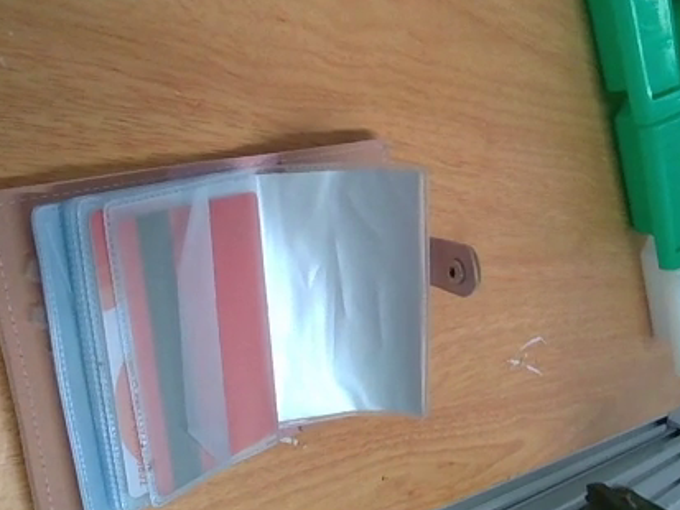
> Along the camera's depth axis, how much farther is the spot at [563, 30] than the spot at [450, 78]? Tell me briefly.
Something like 75 millimeters.
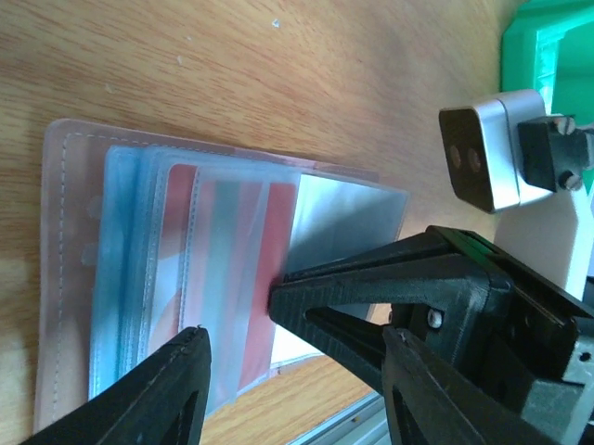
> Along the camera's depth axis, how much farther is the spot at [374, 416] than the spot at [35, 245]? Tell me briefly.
Something like 213 millimeters.
